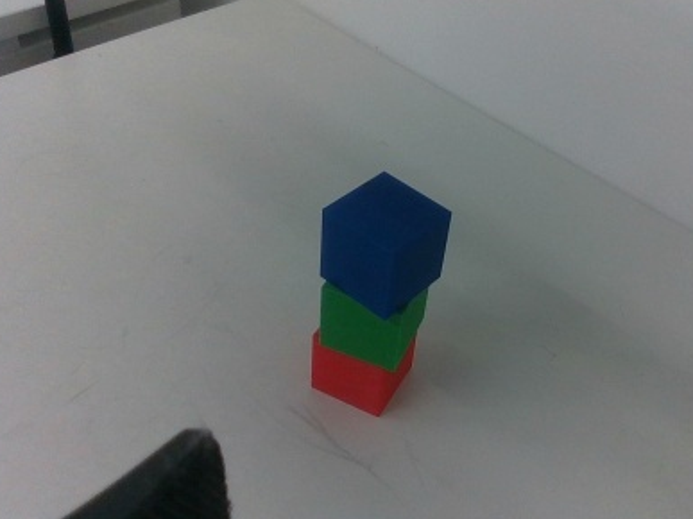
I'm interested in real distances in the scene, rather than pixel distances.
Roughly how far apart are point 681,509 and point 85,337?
0.396m

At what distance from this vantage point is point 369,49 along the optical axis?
34.47 inches

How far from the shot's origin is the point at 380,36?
0.854 meters

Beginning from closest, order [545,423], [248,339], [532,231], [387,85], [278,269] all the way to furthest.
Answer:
[545,423] → [248,339] → [278,269] → [532,231] → [387,85]

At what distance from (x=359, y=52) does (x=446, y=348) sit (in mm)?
418

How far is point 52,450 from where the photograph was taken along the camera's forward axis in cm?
48.8

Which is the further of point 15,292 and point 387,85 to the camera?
point 387,85

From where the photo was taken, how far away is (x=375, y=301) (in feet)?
1.456

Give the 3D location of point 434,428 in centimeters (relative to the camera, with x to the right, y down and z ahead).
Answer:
(5.6, 10.8, 51.2)

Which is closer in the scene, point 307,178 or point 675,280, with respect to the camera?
point 675,280

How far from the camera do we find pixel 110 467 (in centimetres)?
48.0

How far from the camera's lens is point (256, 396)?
1.716 ft

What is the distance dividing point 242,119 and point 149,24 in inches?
13.32

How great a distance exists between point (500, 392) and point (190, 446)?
45.1 centimetres

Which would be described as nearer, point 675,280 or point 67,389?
point 67,389

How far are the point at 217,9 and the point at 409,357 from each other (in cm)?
54.4

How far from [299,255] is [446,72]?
0.967 ft

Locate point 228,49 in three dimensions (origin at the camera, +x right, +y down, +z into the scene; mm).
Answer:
(-120, -215, 849)

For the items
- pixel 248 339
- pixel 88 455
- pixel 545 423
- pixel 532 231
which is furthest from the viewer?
pixel 532 231

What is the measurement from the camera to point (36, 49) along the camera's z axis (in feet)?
3.012

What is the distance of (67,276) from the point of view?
23.33 inches

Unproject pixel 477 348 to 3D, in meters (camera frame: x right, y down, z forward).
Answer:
(0.092, 0.063, 0.565)

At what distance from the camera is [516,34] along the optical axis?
0.726 metres
